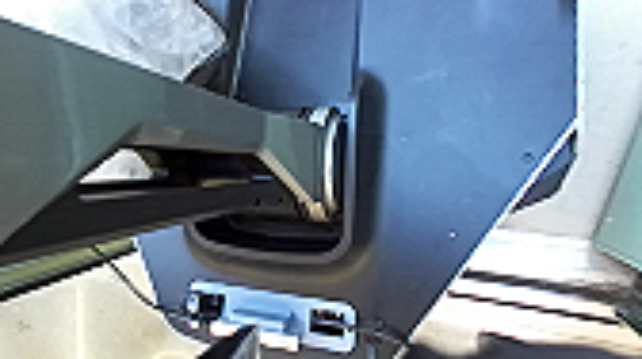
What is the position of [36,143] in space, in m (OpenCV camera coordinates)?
(-0.096, -0.012, 0.117)

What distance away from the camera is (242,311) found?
439 mm

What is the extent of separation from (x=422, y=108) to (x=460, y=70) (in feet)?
0.187

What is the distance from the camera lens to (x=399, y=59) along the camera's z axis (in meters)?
0.393

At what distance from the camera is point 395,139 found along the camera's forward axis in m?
0.390

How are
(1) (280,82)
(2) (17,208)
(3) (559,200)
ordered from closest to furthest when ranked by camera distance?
(2) (17,208), (1) (280,82), (3) (559,200)

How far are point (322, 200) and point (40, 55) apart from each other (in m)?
0.258

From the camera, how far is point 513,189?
14.11 inches

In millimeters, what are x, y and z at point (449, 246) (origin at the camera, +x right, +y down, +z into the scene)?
(138, 72, 371)

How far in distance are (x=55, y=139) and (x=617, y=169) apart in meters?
0.737

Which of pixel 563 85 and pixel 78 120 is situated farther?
pixel 563 85

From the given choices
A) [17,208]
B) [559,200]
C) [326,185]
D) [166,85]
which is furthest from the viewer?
[559,200]

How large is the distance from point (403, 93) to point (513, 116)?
0.117m

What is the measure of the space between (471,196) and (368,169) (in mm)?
113

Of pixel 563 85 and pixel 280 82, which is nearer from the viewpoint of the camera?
pixel 563 85

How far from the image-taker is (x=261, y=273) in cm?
43.9

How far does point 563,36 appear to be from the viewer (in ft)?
1.141

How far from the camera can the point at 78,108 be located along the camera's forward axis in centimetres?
12.8

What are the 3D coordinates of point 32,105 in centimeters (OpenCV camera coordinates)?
(-9.8, -2.5, 11.7)

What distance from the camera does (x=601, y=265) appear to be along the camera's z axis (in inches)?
23.58

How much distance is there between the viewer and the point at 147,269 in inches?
19.74

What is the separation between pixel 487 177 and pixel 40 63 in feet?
1.216
